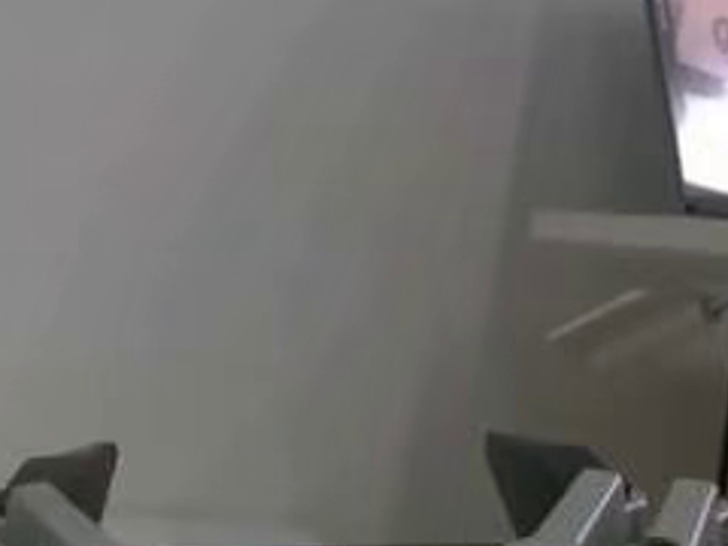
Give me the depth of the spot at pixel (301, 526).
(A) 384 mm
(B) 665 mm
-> (B)
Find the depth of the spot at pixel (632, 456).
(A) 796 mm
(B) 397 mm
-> (A)
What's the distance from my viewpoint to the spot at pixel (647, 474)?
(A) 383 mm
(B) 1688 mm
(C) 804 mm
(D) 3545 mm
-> (C)
